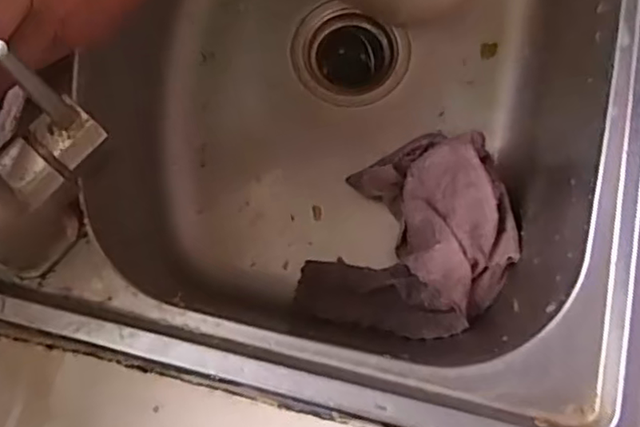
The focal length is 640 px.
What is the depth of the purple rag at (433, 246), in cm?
51.3
